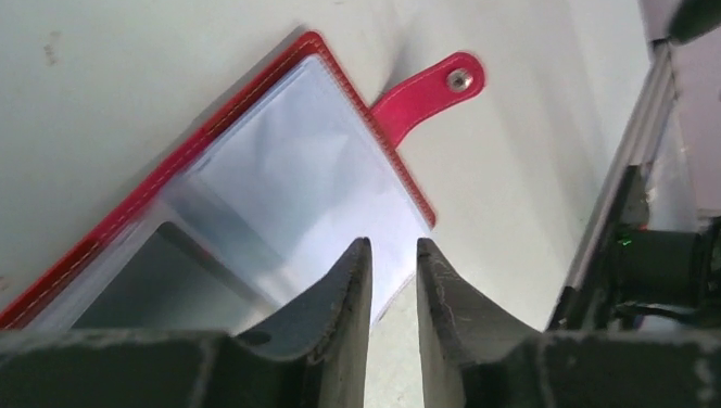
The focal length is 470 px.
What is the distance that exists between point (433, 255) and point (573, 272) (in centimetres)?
26.5

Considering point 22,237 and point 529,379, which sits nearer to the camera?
point 529,379

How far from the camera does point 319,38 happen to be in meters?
0.174

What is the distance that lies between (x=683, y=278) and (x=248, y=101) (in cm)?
34.6

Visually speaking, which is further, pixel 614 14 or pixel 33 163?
pixel 614 14

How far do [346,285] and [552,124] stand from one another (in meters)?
0.265

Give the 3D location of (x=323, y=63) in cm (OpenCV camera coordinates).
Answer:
(-1.3, -5.1, 16.9)

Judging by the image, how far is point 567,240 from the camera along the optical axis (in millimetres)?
339

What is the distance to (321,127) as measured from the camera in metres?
0.167

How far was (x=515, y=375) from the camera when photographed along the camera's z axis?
1.73 inches

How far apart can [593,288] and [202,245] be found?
0.318 meters

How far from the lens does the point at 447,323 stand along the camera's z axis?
8.0 cm

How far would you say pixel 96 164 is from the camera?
12.8 cm

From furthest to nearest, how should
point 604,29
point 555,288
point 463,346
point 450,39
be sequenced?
point 604,29 → point 555,288 → point 450,39 → point 463,346

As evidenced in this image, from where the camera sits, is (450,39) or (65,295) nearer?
(65,295)

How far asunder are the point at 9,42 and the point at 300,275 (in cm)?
10.0

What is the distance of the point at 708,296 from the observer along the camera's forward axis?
1.045 feet

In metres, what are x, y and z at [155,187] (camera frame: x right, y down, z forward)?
(-0.057, -0.005, 0.135)

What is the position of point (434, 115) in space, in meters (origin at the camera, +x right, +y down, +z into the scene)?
(0.037, -0.043, 0.225)

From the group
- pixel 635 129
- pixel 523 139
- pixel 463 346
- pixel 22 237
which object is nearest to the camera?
pixel 463 346

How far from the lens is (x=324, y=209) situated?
0.168 m

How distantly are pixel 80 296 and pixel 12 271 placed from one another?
1.5 cm

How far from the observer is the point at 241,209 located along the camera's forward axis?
0.147m
